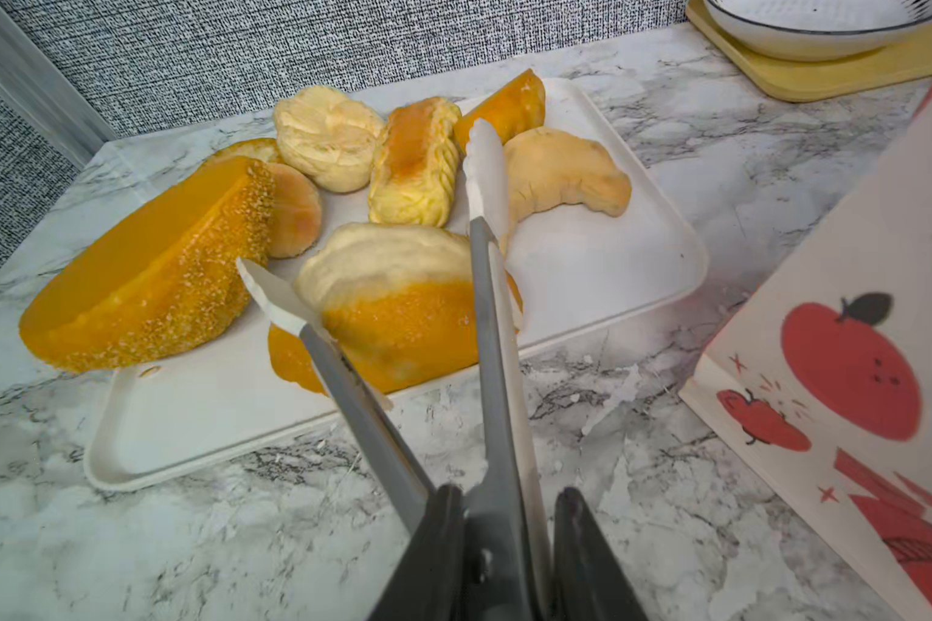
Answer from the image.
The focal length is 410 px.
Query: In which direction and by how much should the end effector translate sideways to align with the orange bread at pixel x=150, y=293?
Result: 0.182 metres to the left.
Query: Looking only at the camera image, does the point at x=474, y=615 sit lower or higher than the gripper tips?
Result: Lower.
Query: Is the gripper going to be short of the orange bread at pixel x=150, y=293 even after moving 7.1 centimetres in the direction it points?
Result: Yes.
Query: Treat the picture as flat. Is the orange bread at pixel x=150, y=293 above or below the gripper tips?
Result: Above.
